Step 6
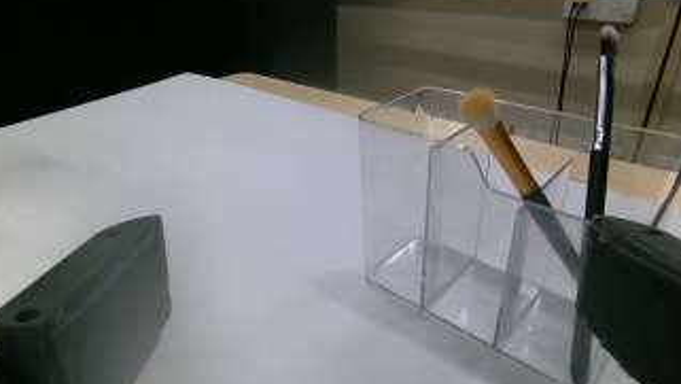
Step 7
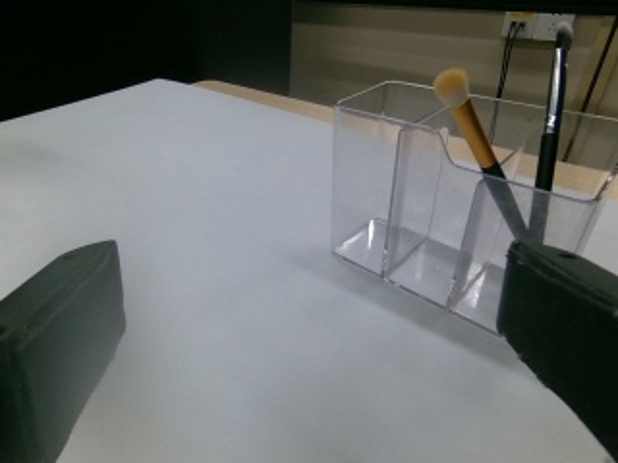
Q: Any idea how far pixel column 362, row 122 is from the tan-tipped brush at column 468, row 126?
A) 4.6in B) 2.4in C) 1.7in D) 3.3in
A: B
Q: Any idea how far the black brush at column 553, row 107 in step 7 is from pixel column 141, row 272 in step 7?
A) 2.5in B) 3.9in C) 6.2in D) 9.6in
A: D
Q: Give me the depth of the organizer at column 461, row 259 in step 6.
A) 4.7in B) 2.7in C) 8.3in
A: C
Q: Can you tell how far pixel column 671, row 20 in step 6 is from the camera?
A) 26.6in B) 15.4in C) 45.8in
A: C
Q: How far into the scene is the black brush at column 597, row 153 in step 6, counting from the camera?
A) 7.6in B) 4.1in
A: A
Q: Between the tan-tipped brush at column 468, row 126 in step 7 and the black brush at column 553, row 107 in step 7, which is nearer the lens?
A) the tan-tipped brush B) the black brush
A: A
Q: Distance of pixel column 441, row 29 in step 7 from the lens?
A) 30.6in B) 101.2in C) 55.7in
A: C
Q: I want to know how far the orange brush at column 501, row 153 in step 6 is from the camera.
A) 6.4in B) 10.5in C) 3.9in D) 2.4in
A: A
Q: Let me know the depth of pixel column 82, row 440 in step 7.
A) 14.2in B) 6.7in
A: B
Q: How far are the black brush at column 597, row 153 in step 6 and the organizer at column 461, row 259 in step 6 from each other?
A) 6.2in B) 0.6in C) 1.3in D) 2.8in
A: D
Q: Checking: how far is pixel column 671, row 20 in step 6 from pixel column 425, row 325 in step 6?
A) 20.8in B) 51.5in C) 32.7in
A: B
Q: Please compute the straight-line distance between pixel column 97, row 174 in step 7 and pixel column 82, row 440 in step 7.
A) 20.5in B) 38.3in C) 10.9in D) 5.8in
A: C
